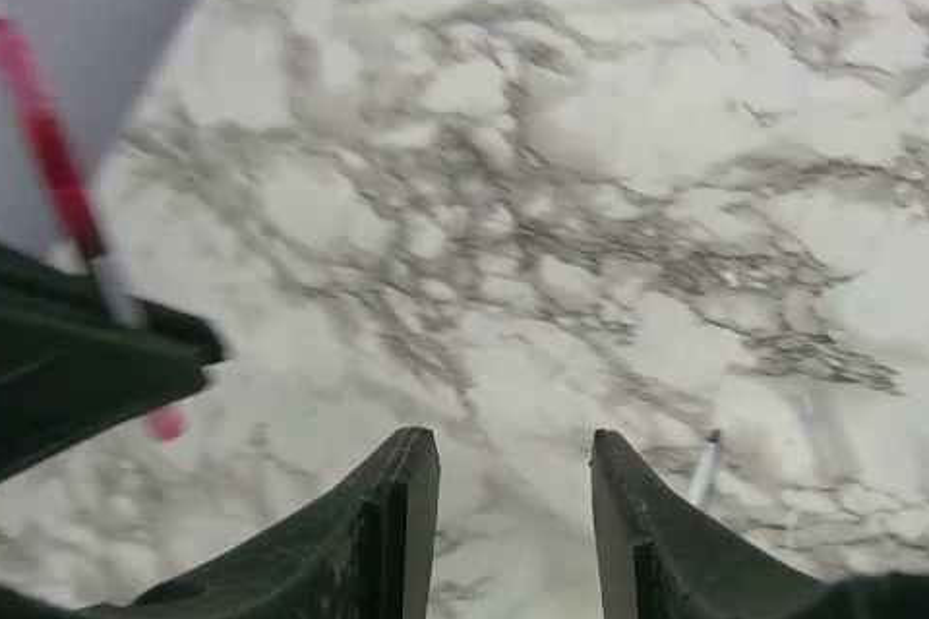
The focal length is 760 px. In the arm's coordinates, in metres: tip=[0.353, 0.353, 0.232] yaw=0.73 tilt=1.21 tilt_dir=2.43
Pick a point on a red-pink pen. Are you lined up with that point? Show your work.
Red-pink pen: pixel (12, 55)
Going straight down, the gripper lands at: (694, 534)
Gap right in the image ~ -0.100 m
Gap up in the image ~ 0.088 m
Image right, in the arm's axes = (cos(yaw), sin(yaw)) = (cos(0.73), sin(0.73)) = (0.745, 0.667)
Image up, in the arm's axes = (-sin(yaw), cos(yaw)) = (-0.667, 0.745)
Move = gap right * image right + gap up * image up = -0.100 * (0.745, 0.667) + 0.088 * (-0.667, 0.745) = (-0.133, -0.001) m
Target = tip + move = (0.353, 0.353) + (-0.133, -0.001) = (0.220, 0.352) m
Distance to move = sqrt((-0.133)**2 + (-0.001)**2) = 0.133 m
Lined up (within 0.02 m)? 0.133 >= 0.02, so no
